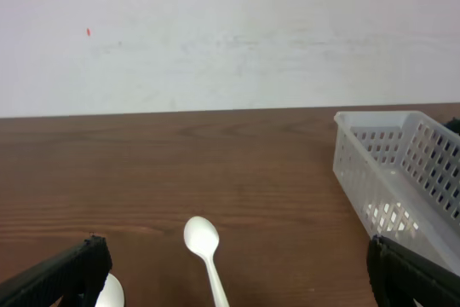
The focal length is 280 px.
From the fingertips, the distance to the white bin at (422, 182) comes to 37 centimetres.
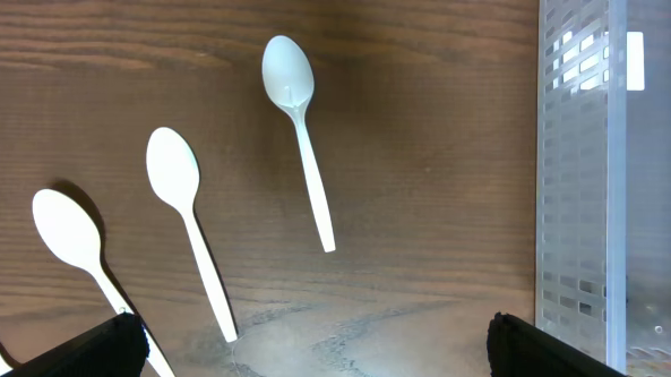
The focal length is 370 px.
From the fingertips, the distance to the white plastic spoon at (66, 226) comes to 25 centimetres.
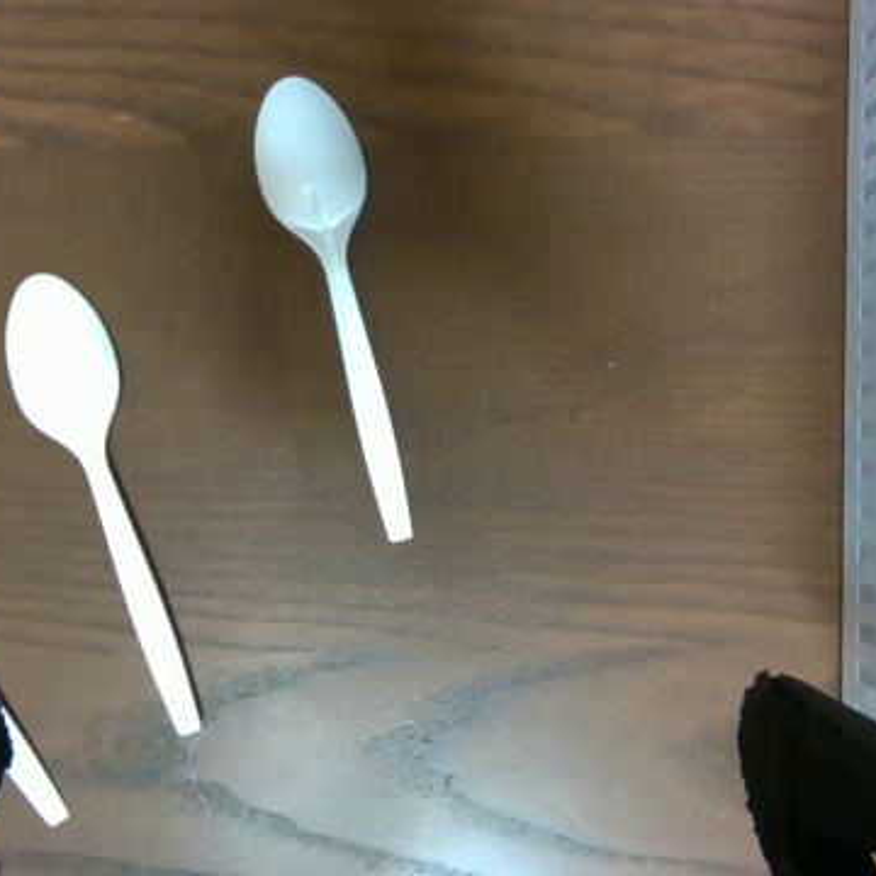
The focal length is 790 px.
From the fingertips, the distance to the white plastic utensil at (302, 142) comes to 23 centimetres.
